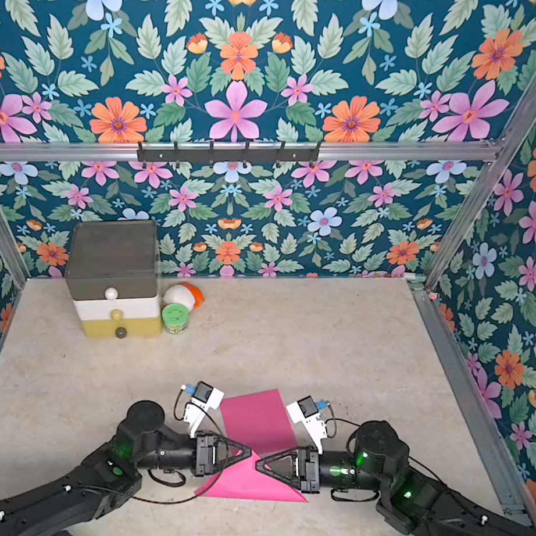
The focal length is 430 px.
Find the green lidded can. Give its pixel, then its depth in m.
(177, 316), 1.076 m
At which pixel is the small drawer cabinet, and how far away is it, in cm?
(111, 276), 94.9 cm
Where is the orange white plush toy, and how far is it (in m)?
(187, 294), 1.118 m
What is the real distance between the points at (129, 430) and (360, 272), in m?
0.910
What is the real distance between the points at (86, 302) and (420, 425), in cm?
80.8
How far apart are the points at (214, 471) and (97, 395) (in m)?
0.425
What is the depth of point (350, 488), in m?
0.661
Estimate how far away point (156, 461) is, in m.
0.665
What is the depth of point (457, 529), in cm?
54.8
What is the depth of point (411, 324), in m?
1.133
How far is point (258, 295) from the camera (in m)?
1.198
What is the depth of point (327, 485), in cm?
66.5
